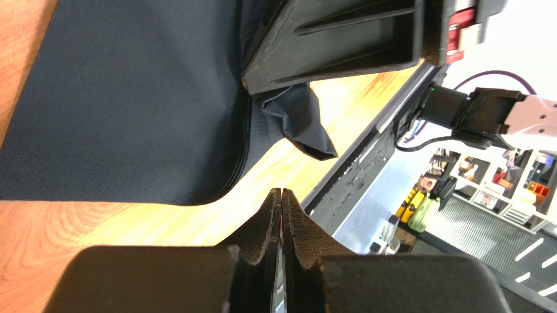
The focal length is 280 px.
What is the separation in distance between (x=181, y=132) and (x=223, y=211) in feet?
0.263

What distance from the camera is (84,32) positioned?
3.91 inches

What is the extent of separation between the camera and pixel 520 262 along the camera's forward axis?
3.517 metres

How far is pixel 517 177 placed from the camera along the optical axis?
12.877 ft

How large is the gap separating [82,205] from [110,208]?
0.012 metres

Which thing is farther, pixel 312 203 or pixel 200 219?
pixel 312 203

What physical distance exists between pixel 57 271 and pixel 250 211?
0.132m

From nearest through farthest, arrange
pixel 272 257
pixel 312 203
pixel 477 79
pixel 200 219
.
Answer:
pixel 272 257, pixel 200 219, pixel 312 203, pixel 477 79

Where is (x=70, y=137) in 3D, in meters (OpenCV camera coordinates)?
(-0.080, -0.007, 0.110)

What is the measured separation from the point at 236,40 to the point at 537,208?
4.990 meters

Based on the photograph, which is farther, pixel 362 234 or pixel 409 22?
pixel 362 234

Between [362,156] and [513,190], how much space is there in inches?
184.39

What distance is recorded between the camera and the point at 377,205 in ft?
2.020

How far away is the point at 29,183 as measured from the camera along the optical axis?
10.6cm

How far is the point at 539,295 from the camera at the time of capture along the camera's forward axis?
3316 millimetres

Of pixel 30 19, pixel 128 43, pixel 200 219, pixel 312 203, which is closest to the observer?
pixel 30 19

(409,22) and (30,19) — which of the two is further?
(409,22)

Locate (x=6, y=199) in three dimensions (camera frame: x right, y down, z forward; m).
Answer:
(-0.098, 0.016, 0.103)

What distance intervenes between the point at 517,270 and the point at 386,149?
4402 mm

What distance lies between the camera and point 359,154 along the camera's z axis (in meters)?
0.384

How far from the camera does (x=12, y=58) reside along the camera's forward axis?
8.9 centimetres

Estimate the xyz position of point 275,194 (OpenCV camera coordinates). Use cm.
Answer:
(-0.2, 1.8, 13.1)

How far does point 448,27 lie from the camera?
0.346 feet
